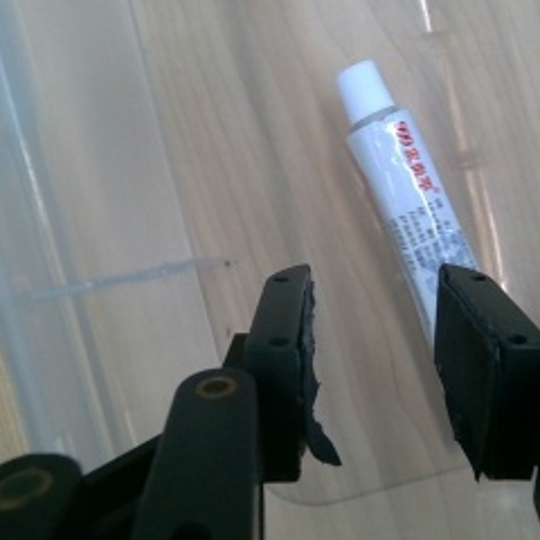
- If the centre marker had to be moved to sit on the white cap at pixel (365, 97), should the marker go left or right?
1. right 2. left
- 1.
- Compared with the spot now at the image centre, does the white cap at pixel (365, 97) slip out of the picture earlier or later when the camera turns left?
1. earlier 2. later
- 1.
